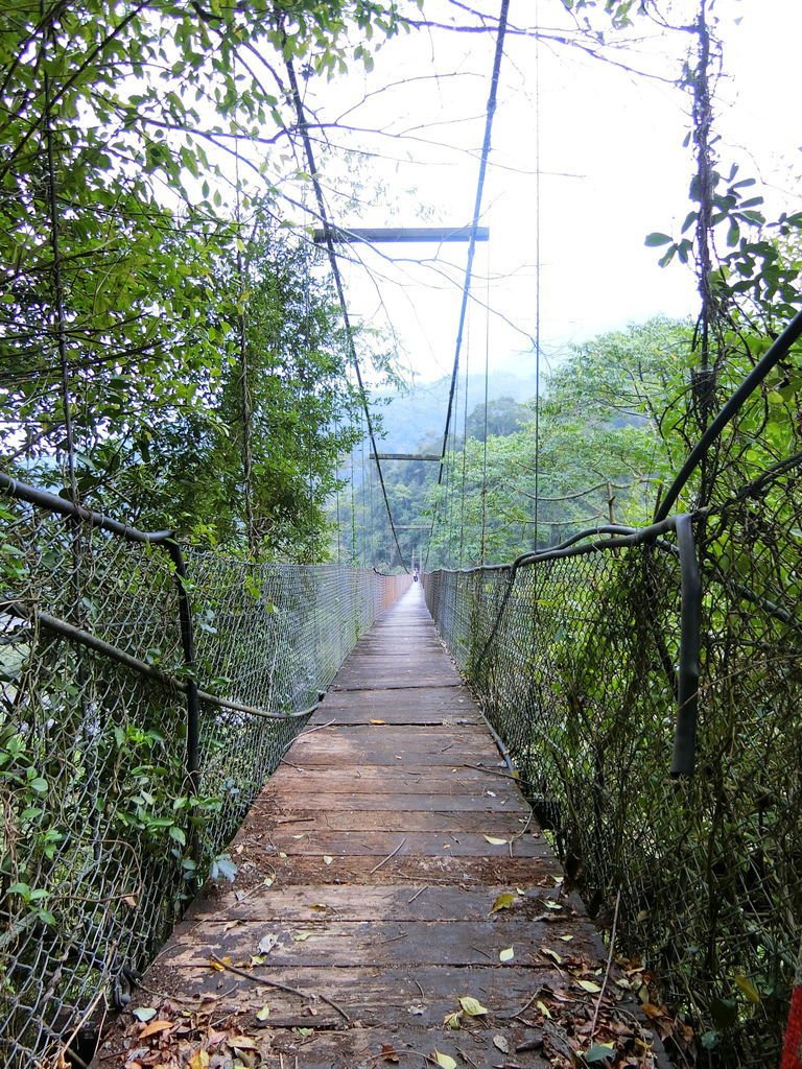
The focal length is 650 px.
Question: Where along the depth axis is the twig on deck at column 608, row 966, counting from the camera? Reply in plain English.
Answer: Relative to the camera, the twig on deck at column 608, row 966 sits at a depth of 1.76m.

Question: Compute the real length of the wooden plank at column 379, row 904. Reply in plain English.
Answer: End to end, the wooden plank at column 379, row 904 spans about 1.22m.

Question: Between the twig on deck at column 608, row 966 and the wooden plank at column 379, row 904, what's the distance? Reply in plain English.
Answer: distance from the twig on deck at column 608, row 966 to the wooden plank at column 379, row 904 is roughly 0.72m

